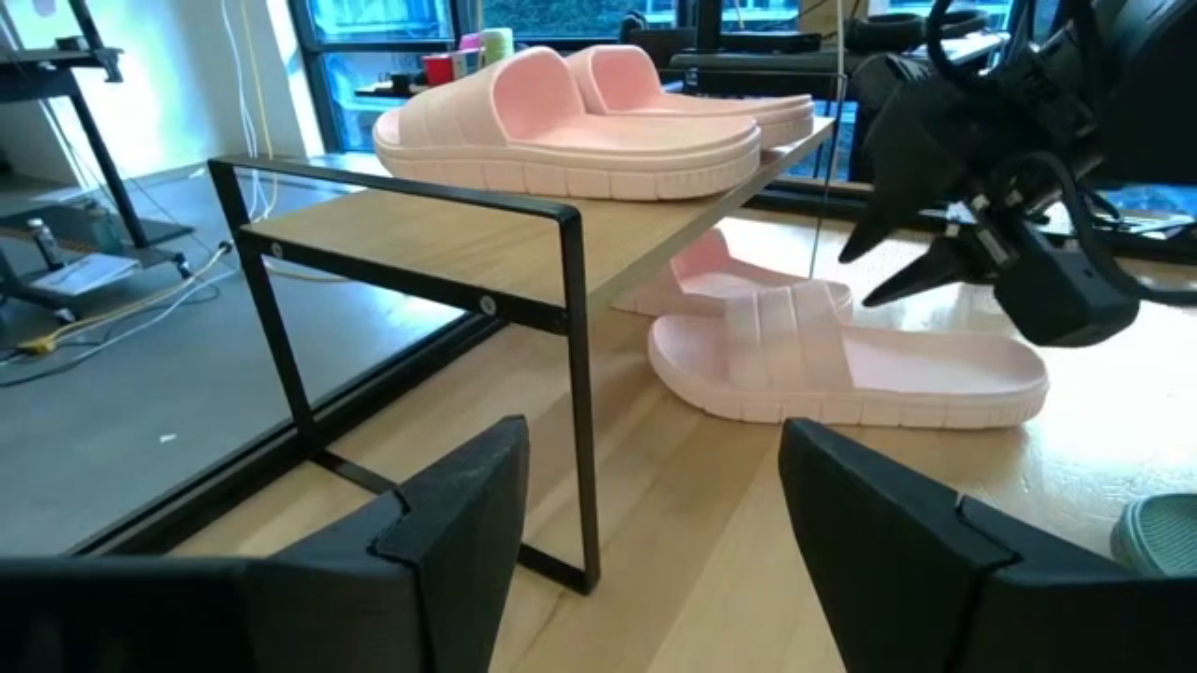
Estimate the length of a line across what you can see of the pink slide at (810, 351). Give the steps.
Real size: about 25.5 cm
Opposite edges: (647, 346), (1040, 360)
Apparent size = sqrt((1040 - 647)^2 + (360 - 346)^2) = 393 px
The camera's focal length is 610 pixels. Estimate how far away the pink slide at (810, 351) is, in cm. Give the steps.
Depth = focal length * real size / apparent size = 610 * 25.5 / 393 = 39.6 cm
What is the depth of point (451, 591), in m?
0.066
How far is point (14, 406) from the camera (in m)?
1.928
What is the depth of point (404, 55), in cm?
362.2
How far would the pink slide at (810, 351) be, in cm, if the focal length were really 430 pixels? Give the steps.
Depth = focal length * real size / apparent size = 430 * 25.5 / 393 = 27.9 cm
